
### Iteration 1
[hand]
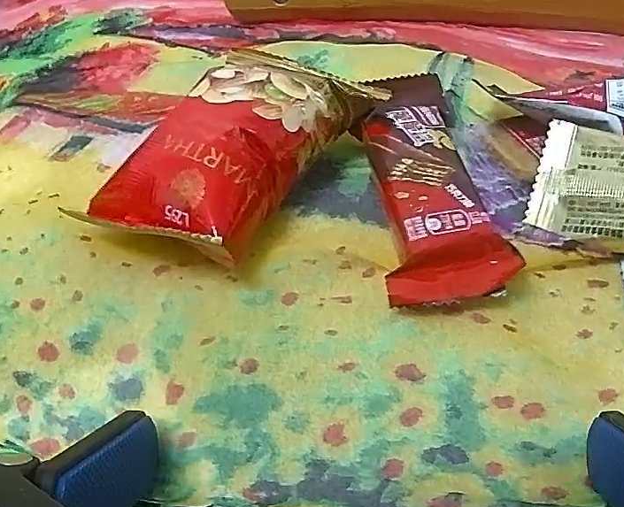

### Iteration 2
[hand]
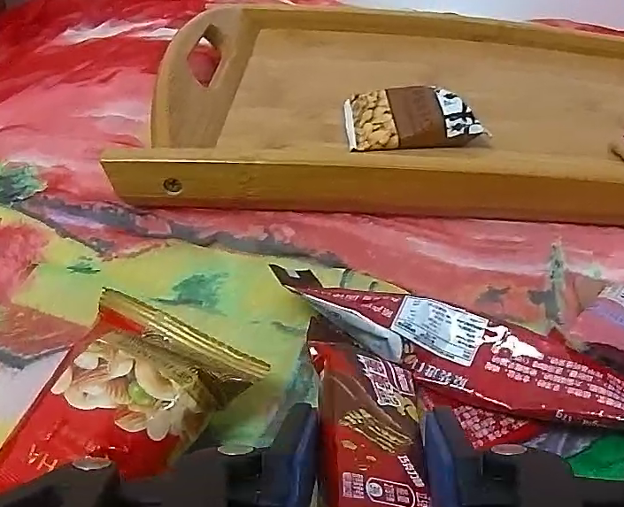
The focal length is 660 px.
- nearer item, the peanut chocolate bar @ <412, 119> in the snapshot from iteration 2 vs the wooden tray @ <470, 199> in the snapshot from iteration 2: The wooden tray
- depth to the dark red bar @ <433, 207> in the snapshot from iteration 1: 7 inches
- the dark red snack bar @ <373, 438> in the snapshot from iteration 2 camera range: 5 inches
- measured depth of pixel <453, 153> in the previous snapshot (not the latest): 8 inches
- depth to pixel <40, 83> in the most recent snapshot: 17 inches
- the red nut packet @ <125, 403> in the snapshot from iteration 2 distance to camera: 7 inches
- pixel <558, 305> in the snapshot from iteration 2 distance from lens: 10 inches
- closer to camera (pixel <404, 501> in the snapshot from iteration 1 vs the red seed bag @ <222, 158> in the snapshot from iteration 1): Pixel <404, 501> in the snapshot from iteration 1
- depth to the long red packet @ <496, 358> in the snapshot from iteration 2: 8 inches
